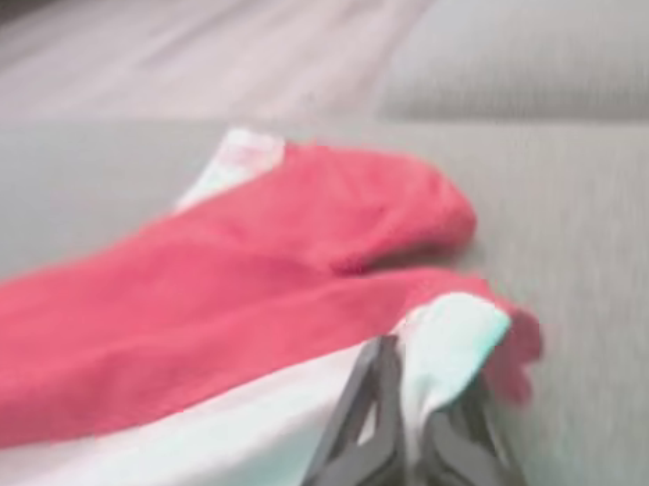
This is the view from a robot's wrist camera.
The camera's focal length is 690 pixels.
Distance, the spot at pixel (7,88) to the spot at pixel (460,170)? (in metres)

1.83

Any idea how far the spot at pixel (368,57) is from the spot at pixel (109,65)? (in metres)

0.71

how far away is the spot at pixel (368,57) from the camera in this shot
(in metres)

1.61

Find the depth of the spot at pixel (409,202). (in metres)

0.23

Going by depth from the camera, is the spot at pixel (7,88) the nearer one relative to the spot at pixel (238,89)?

no

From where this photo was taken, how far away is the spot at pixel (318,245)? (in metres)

0.22

